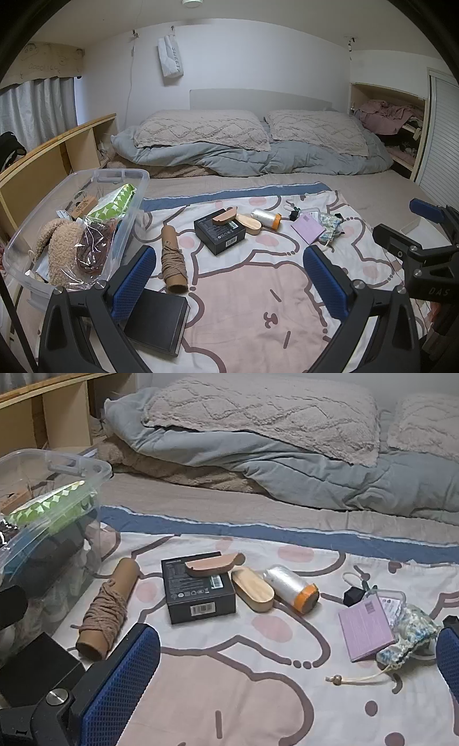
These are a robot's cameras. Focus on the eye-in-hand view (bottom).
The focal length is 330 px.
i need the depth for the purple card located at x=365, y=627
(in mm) Somewhere near 422 mm.
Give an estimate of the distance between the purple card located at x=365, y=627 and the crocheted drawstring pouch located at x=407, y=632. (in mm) Roughly 66 mm.
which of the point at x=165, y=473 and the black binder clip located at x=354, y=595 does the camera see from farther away The point at x=165, y=473 is the farther one.
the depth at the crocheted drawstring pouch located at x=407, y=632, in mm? I'd say 367 mm.
